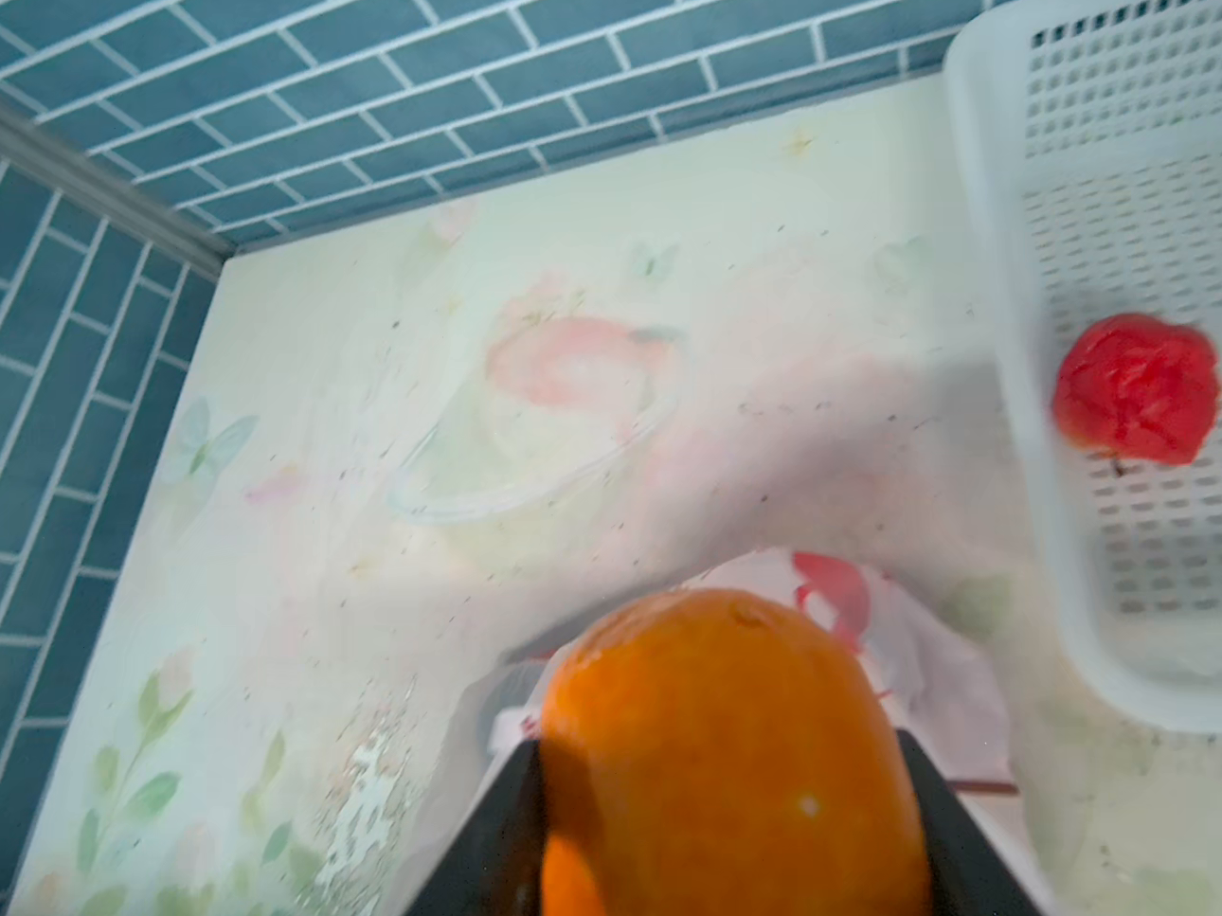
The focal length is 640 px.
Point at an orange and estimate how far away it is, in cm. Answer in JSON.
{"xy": [732, 808], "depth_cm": 6.8}
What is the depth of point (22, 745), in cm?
55.9
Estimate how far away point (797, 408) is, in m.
0.440
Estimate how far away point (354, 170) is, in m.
0.654
